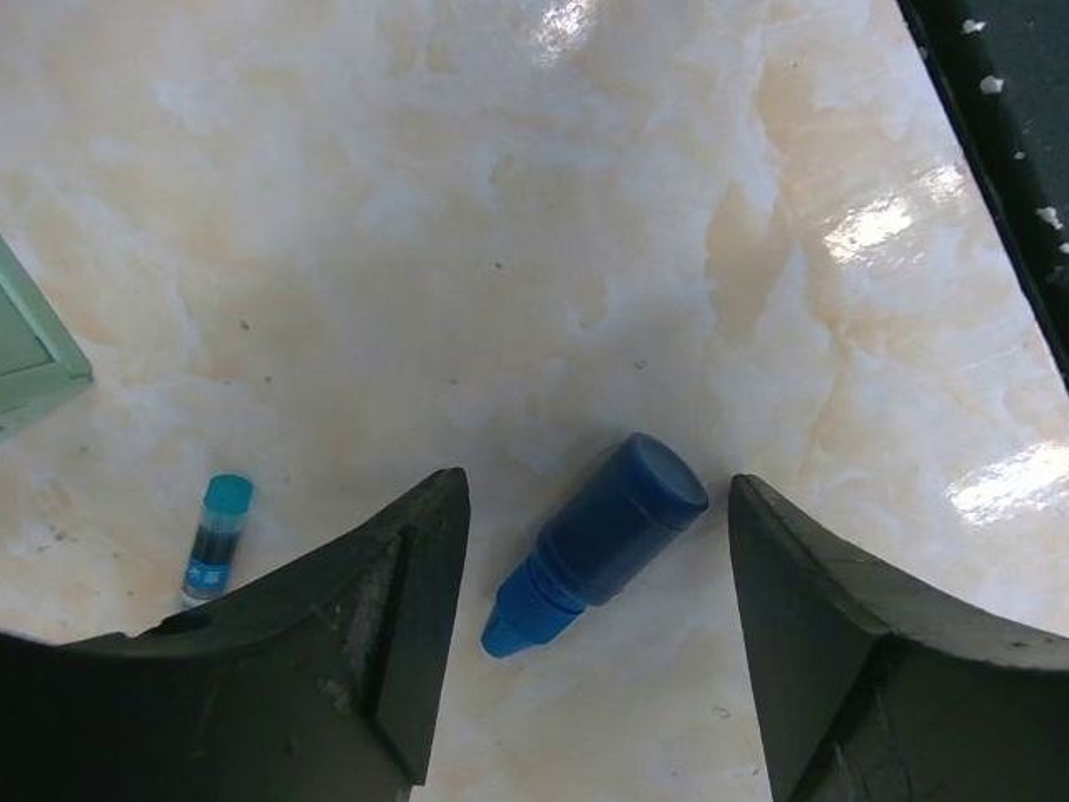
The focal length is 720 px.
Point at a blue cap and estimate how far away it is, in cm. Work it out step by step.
Position in the image: (535, 609)
Endpoints: (497, 594), (550, 640)
Size in the image = √((550 − 497)² + (640 − 594)²) = 70 px
Physical size ≈ 1.5 cm
Depth = focal length × physical size / size in the image = 720 × 1.5 / 70 = 15.4 cm
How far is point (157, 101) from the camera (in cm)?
14.5
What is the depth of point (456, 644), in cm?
17.3
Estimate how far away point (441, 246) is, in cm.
14.5
